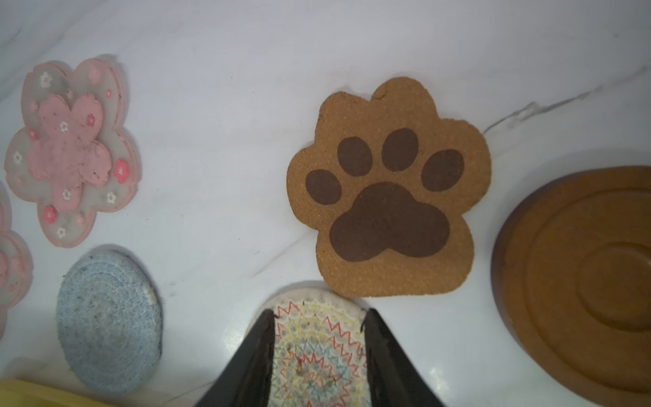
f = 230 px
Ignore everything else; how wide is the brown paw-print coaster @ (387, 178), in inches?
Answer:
4.6 in
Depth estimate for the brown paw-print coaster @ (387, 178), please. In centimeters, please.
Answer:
13.6 cm
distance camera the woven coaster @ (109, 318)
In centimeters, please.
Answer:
18.2 cm
